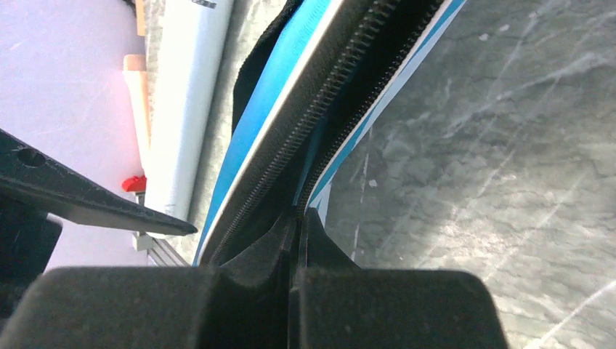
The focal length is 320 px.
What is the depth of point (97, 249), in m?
0.636
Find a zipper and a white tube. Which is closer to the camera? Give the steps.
Zipper: pixel (341, 125), depth ≈ 10.0 cm
White tube: pixel (197, 17), depth ≈ 31.8 cm
Comparison: 10.0 < 31.8
Answer: zipper
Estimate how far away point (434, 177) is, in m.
0.213
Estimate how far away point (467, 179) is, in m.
0.198
